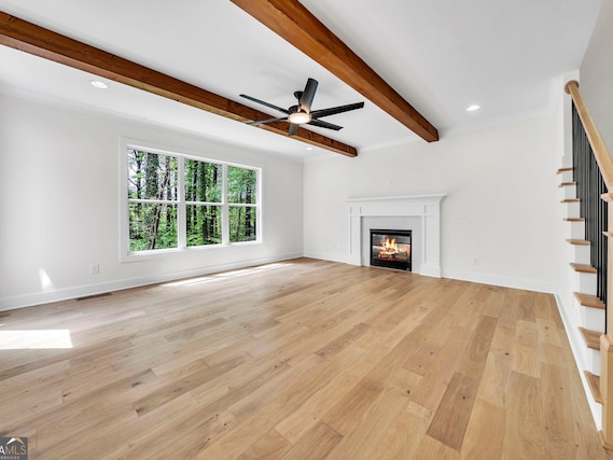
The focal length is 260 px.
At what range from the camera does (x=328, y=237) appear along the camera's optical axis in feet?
20.3

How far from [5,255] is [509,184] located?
6.63 meters

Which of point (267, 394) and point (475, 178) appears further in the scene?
point (475, 178)

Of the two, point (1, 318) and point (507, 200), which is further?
point (507, 200)

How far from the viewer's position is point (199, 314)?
2821 millimetres

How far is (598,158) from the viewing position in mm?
1425

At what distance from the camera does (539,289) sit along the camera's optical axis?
3.59 m

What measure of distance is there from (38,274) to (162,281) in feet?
4.77

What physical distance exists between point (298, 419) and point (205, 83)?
328 centimetres

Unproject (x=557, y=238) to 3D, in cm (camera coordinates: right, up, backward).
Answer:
(323, -11, -333)

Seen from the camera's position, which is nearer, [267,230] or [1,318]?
[1,318]

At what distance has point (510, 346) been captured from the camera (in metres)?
2.10

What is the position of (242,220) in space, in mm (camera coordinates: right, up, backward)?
(-1405, 216, -5605)

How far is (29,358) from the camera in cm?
194

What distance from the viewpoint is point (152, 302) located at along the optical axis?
3206mm

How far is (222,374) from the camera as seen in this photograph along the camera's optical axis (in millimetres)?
1747

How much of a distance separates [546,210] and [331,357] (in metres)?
3.72

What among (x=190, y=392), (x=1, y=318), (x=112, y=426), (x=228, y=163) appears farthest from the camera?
(x=228, y=163)

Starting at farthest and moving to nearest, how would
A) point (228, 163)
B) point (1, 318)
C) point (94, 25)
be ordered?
point (228, 163)
point (1, 318)
point (94, 25)

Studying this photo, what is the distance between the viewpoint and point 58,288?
3275 mm

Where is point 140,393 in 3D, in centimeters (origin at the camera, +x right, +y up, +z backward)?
(-102, -100, -155)

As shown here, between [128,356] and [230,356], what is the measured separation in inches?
31.1

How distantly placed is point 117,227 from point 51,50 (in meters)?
2.35
